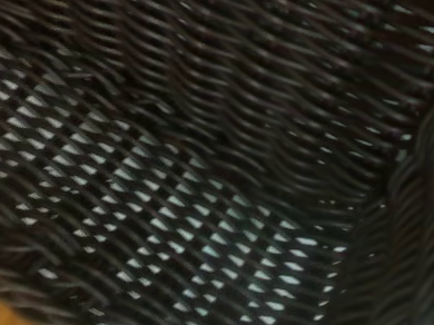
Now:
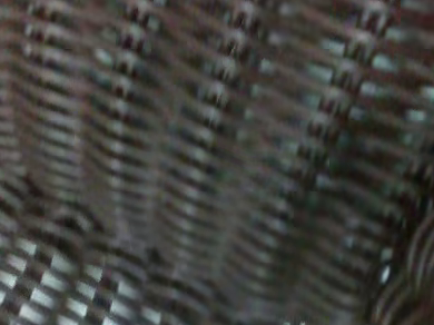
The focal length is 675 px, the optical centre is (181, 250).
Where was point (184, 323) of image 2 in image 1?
[239, 191]
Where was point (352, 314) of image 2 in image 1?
[373, 190]
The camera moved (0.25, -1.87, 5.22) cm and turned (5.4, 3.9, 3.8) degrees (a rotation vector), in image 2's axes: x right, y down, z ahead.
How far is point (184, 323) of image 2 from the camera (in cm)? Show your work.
In image 1: (239, 191)
Lens distortion: small
Corrected for the turn = (239, 191) rotated by (-5.4, -3.9, -3.8) degrees = (191, 253)
Shift in y = 253 - 323 = -70 px
Pixels from centre = 253 - 250 = 3 px
Depth = (focal length * move down - pixels from centre * move ahead) / shift = (675 * (-1.87) - 3 * 5.22) / (-70) = (-1262.25 - 15.66) / (-70) = -1277.91 / (-70) = 18.3 cm
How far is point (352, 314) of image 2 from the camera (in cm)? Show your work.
In image 1: (373, 190)
Lens distortion: small
Corrected for the turn = (373, 190) rotated by (-5.4, -3.9, -3.8) degrees = (321, 243)
Shift in y = 243 - 314 = -71 px
Pixels from centre = 243 - 250 = -7 px
Depth = (focal length * move down - pixels from centre * move ahead) / shift = (675 * (-1.87) - (-7) * 5.22) / (-71) = (-1262.25 - (-36.54)) / (-71) = -1225.71 / (-71) = 17.3 cm
